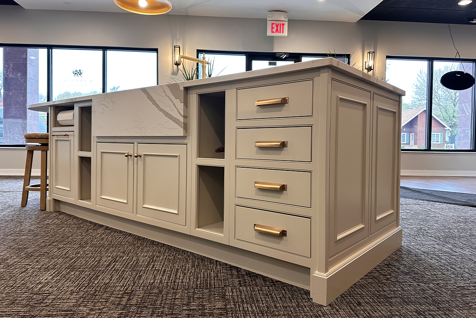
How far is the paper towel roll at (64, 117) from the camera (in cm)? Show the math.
Endpoints: (56, 117), (73, 117)
Actual span ≈ 13.0 cm
Apparent span = 73 − 56 = 17 px
Focal length ≈ 310 px
Distance = focal length × actual span ÷ apparent span = 310 × 13.0 ÷ 17 = 237.1 cm
